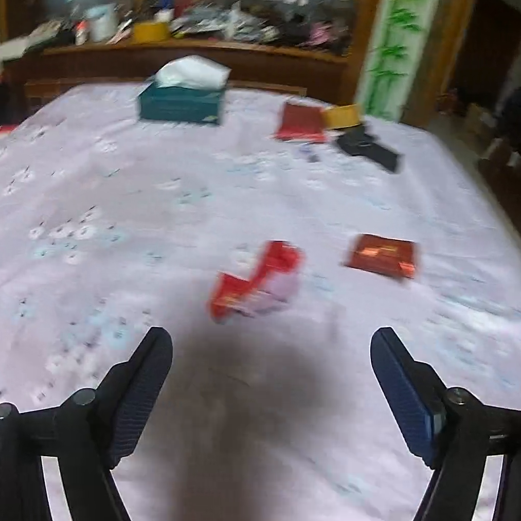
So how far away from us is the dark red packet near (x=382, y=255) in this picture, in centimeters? About 28.5 centimeters from the camera.
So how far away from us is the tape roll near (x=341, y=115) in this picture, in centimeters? About 51.9 centimeters from the camera.
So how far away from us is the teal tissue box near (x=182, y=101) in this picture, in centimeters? About 45.1 centimeters from the camera.
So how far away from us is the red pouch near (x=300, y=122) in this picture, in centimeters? About 51.1 centimeters from the camera.
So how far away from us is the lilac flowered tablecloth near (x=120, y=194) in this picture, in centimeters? About 33.4 centimeters from the camera.
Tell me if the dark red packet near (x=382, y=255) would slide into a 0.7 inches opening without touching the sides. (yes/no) No
